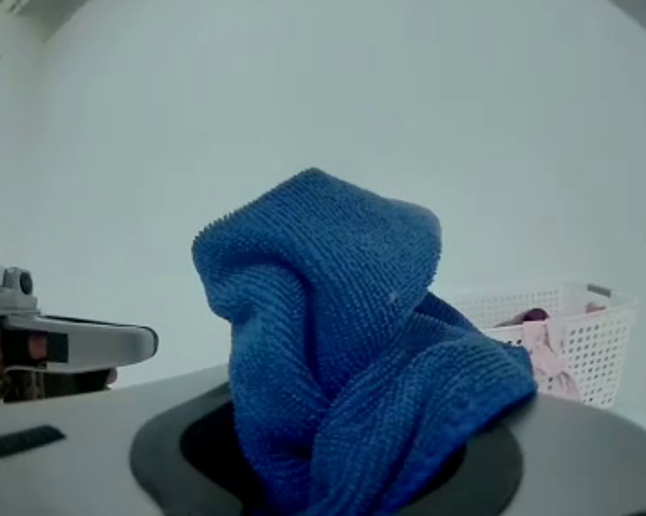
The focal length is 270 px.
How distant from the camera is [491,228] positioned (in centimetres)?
57.9

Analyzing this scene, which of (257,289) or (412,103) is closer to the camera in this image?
(257,289)

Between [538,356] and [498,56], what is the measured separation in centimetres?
70.0

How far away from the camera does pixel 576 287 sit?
533 millimetres

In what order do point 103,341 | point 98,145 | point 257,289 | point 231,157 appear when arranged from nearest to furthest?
1. point 257,289
2. point 103,341
3. point 231,157
4. point 98,145

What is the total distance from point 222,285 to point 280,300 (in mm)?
19

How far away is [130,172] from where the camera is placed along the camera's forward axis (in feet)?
2.671

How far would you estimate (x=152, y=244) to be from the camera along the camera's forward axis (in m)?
0.806

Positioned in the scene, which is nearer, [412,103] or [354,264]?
[354,264]

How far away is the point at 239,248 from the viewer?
0.075 metres

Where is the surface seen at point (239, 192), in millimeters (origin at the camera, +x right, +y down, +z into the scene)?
(-234, -179, 723)

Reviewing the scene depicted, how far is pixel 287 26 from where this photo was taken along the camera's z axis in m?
0.637

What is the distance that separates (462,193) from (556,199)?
245 mm

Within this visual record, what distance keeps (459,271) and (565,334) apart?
29.2 cm

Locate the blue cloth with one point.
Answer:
(334, 350)

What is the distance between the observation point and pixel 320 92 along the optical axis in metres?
0.641

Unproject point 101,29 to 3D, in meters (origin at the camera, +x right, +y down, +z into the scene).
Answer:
(-1.113, -1.073, 0.839)

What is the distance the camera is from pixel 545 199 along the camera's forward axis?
537 millimetres
